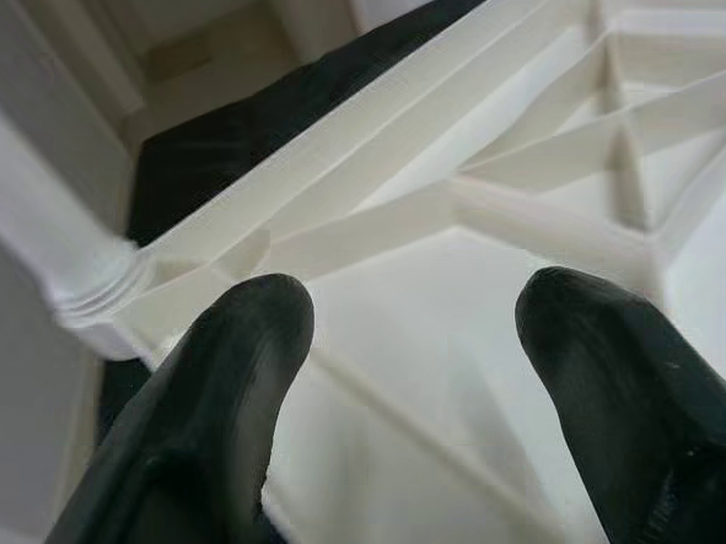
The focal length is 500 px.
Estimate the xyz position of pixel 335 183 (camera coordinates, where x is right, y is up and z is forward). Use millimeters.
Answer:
(-13, 44, 248)

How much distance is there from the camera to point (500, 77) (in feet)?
0.917

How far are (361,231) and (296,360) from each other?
0.145m

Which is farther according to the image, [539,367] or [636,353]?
[539,367]

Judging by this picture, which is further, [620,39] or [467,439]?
[620,39]

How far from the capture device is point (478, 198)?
0.708ft

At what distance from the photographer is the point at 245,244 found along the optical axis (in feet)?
0.745

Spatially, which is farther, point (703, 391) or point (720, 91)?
point (720, 91)

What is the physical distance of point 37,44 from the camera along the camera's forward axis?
2.840ft

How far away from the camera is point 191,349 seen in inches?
2.74

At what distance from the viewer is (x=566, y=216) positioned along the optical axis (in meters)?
0.187

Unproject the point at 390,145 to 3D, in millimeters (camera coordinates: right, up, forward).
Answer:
(14, 66, 258)

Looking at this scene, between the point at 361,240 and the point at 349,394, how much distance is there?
0.278 ft

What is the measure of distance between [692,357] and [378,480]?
101mm

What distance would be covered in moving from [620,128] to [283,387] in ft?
0.624

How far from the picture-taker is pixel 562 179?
213mm

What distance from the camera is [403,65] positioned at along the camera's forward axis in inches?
10.94

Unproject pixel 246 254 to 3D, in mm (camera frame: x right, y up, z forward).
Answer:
(-53, 8, 225)

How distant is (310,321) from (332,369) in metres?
0.080

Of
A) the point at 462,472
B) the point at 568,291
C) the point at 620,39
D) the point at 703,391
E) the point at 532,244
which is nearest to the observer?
the point at 703,391

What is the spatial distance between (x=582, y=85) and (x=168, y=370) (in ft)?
0.880

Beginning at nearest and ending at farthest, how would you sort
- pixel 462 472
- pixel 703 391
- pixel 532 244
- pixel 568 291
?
pixel 703 391 < pixel 568 291 < pixel 462 472 < pixel 532 244

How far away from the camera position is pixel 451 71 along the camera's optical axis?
10.90 inches
